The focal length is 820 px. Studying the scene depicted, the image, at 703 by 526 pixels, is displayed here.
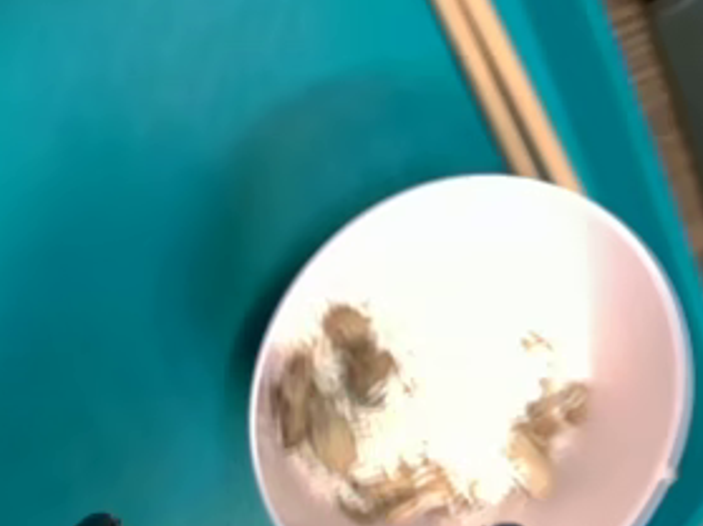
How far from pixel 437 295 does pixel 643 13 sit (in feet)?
0.372

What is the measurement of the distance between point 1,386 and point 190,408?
55mm

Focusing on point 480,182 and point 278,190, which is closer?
point 480,182

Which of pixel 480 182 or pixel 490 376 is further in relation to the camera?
pixel 490 376

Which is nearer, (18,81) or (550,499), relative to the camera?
(18,81)

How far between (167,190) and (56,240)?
34mm

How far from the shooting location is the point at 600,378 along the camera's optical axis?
246 mm

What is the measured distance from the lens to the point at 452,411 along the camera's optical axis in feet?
0.767

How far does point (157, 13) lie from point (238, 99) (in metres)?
0.032

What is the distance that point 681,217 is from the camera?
0.905 feet

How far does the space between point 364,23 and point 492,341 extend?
10.0 centimetres

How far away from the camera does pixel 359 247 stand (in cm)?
23.1

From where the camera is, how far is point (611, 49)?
0.244m

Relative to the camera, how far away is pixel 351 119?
243mm

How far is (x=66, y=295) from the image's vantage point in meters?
0.231

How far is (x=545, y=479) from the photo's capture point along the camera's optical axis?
24.5 cm

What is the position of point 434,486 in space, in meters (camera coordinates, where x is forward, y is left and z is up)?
(0.238, -0.024, -0.065)

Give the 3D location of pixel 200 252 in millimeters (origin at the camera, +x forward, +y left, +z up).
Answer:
(238, 45, 3)

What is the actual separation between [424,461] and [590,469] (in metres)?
0.051

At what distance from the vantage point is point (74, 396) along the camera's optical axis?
236 mm

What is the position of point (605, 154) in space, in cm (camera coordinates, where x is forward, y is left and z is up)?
(25.8, -7.8, 3.3)
